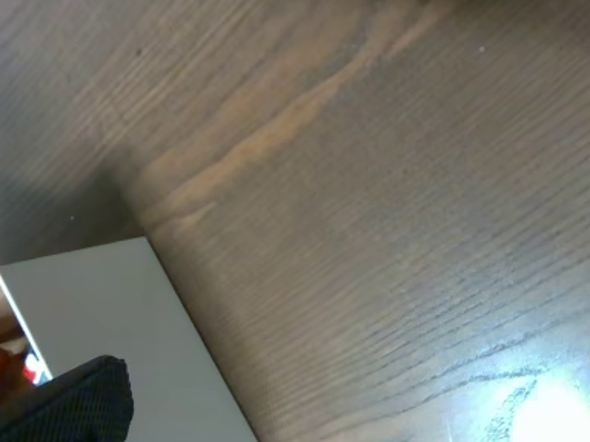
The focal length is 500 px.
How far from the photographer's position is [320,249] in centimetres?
29.5

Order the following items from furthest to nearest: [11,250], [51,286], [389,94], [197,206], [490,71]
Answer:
[11,250]
[197,206]
[51,286]
[389,94]
[490,71]

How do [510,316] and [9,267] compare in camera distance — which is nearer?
[510,316]

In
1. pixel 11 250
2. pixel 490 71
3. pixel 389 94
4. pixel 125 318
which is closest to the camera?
pixel 490 71

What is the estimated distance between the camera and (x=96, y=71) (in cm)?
36.3

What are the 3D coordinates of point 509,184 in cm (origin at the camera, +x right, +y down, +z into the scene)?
(10.7, -1.8, 23.8)

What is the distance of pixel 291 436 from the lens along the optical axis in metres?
0.32

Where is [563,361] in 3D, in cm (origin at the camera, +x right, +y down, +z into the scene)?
(13.5, 7.1, 23.6)

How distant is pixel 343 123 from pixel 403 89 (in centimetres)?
3.9

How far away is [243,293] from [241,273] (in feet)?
0.04

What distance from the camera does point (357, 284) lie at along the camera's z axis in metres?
0.29

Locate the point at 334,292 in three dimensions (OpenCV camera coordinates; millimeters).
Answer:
(24, 42, 294)

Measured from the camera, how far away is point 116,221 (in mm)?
371

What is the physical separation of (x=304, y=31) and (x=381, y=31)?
0.151ft

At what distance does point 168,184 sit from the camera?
13.55 inches

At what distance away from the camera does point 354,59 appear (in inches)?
10.65

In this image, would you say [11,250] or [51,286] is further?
[11,250]

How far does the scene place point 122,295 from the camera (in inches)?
12.43

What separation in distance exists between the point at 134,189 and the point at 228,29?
127mm

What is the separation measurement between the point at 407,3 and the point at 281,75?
0.270 ft

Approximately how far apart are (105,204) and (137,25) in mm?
125

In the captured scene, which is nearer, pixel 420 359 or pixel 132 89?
pixel 420 359

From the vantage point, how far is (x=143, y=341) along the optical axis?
1.012 ft
